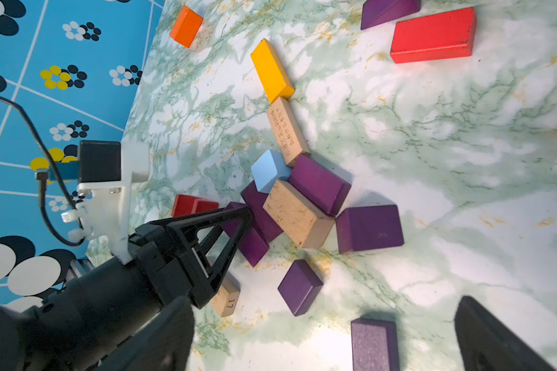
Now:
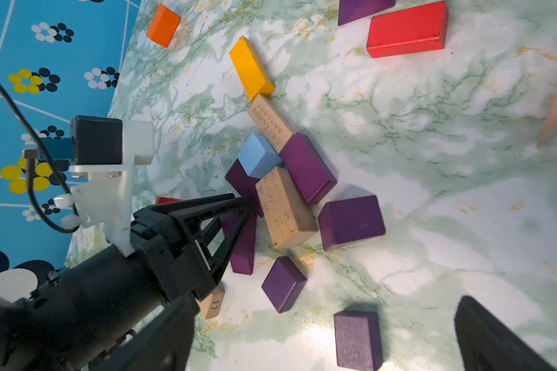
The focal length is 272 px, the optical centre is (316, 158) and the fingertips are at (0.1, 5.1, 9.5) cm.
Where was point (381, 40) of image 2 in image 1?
[405, 46]
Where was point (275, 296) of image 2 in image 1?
[291, 299]
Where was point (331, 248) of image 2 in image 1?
[348, 254]
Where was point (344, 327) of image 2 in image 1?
[361, 335]
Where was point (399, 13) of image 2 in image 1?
[425, 19]
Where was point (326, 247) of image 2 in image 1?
[343, 253]
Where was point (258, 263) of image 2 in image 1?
[273, 265]
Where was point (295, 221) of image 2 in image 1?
[309, 228]
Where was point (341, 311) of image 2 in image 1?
[358, 319]
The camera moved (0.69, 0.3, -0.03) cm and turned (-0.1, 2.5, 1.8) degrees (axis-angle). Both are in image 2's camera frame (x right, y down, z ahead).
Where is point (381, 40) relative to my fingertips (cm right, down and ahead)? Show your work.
Same point in image 1: (405, 46)
Lens distortion: small
Corrected for the turn = (405, 46) rotated by (0.1, -2.5, -1.8) degrees = (389, 44)
Shift in x = 389 − 381 = 8 px, too small to triangulate
Estimated depth ≈ 22.3 cm
Right of the camera ≈ 5.3 cm
Down from the camera ≈ -9.0 cm
Offset = (right, down, depth) − fingertips = (5.3, -9.0, 22.3) − (0.1, 5.1, 9.5) = (5.2, -14.1, 12.8) cm
Between the fingers? no
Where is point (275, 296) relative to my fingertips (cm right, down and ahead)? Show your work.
Same point in image 1: (291, 299)
Lens distortion: small
Corrected for the turn = (291, 299) rotated by (0.1, -2.5, -1.8) degrees = (283, 300)
Shift in x = 283 − 275 = 8 px, too small to triangulate
Estimated depth ≈ 22.7 cm
Right of the camera ≈ -3.4 cm
Down from the camera ≈ 10.9 cm
Offset = (right, down, depth) − fingertips = (-3.4, 10.9, 22.7) − (0.1, 5.1, 9.5) = (-3.5, 5.8, 13.2) cm
Between the fingers? no
